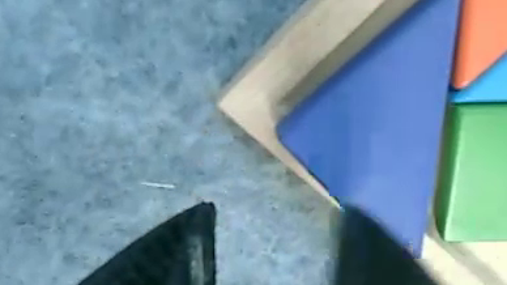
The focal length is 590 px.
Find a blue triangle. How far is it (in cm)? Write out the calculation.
Pixel: (366, 132)
Opposite edges: (308, 98), (444, 118)
Size in pixels = √((444 − 308)² + (118 − 98)²) = 137 px
True size ≈ 2.9 cm
Depth = focal length × true size / size in pixels = 590 × 2.9 / 137 = 12.5 cm
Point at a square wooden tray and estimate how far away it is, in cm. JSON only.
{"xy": [505, 283], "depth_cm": 15.4}
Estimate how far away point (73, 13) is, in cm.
12.8
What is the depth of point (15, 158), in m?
0.144
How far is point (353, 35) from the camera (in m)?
0.127
